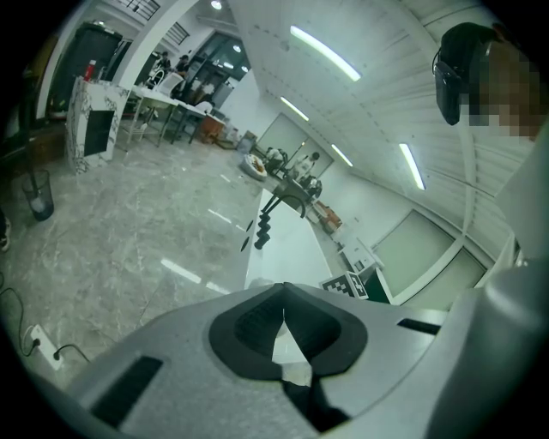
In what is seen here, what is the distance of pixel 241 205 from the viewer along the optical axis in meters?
2.03

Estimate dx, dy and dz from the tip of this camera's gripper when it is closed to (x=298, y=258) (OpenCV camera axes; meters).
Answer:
(0.216, 0.367, 1.276)

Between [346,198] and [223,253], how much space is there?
5.43 m

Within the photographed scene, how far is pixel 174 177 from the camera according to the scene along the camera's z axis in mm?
1398

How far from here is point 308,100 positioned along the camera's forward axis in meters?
3.06

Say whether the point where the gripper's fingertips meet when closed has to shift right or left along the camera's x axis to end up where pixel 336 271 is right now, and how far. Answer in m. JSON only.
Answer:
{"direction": "right", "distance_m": 1.327}

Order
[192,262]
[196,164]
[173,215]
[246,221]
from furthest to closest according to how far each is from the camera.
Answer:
[196,164], [246,221], [173,215], [192,262]

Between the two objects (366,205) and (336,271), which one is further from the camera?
(366,205)

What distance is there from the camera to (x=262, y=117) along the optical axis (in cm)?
490.1

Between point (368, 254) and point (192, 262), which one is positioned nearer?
point (192, 262)

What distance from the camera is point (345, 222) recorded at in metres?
4.55

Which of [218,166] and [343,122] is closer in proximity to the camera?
[218,166]

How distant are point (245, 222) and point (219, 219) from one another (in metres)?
0.40

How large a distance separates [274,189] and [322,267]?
237.9 centimetres

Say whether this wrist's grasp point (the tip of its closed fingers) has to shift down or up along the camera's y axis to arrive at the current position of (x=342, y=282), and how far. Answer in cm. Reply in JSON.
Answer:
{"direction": "down", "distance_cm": 7.2}

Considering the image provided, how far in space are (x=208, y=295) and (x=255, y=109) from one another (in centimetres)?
675.3

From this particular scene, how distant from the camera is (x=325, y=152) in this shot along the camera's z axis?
562.3 centimetres

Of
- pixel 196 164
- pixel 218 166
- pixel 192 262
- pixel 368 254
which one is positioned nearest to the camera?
pixel 192 262

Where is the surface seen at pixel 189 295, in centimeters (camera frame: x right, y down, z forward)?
(-60.0, 50.5, 70.2)

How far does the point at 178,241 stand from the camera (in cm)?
92.5

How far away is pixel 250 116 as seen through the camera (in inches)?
190.13

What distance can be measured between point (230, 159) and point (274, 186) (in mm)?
1664

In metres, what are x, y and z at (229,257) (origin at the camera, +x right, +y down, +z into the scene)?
(-0.465, 0.355, 1.166)

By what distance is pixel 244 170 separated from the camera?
350.7cm

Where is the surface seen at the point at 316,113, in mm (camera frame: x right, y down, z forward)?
(1258, -3504, 3470)

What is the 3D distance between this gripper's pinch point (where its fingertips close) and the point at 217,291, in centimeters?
100.4

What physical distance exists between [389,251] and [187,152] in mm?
5376
